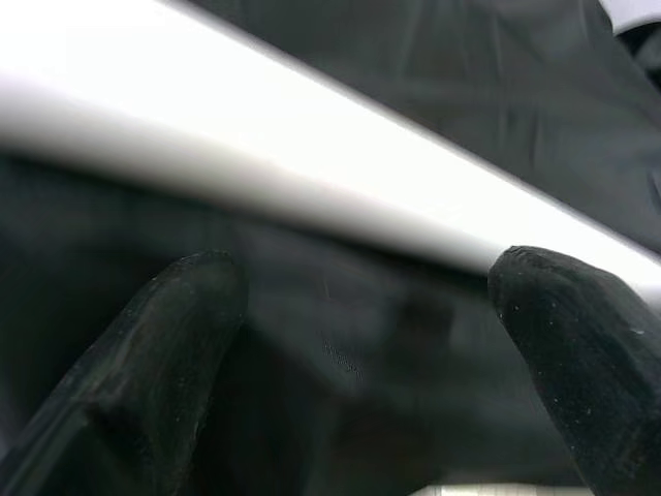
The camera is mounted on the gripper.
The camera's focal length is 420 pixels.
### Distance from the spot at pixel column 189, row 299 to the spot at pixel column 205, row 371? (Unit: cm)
1.5 centimeters

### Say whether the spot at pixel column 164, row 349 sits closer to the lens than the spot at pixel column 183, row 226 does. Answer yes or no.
Yes

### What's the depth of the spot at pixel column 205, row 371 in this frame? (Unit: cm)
7.9 centimeters

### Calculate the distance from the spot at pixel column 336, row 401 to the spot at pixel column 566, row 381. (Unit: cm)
5.7 centimeters

